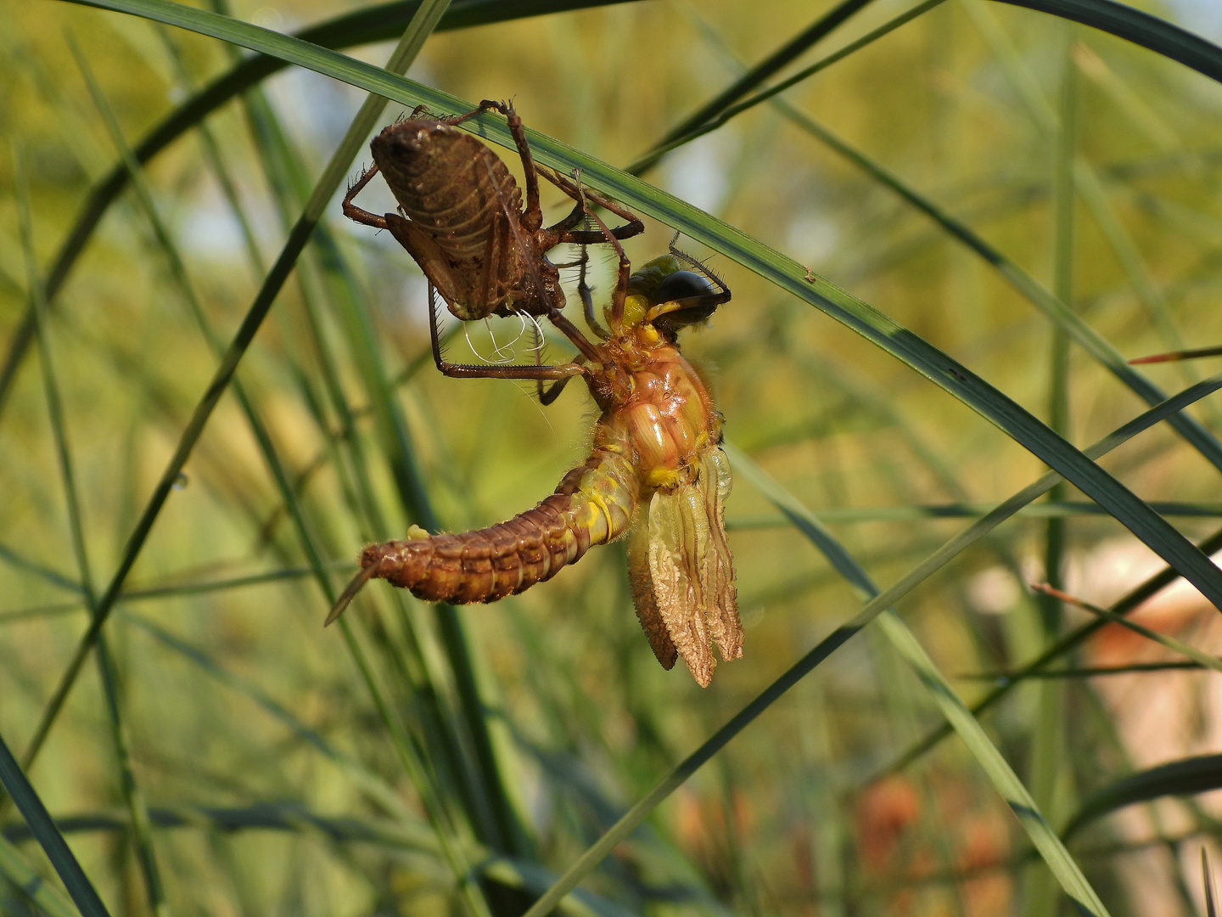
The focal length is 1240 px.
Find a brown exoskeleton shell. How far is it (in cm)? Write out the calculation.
Pixel: (475, 216)
Opposite edges: (372, 141), (563, 295)
Size in the image = sqrt((563 - 372)**2 + (295 - 141)**2) = 245 px
Actual size ~ 1.5 cm
Distance from the camera = focal length * actual size / size in the image = 1240 * 1.5 / 245 = 7.6 cm
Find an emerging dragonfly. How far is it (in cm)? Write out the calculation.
Pixel: (616, 478)
Opposite edges: (517, 592), (711, 277)
Size in the image = sqrt((711 - 517)**2 + (592 - 277)**2) = 370 px
Actual size ~ 2.4 cm
Distance from the camera = focal length * actual size / size in the image = 1240 * 2.4 / 370 = 8.0 cm
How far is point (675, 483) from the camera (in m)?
0.08
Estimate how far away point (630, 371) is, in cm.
8.3
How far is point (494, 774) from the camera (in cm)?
8.5
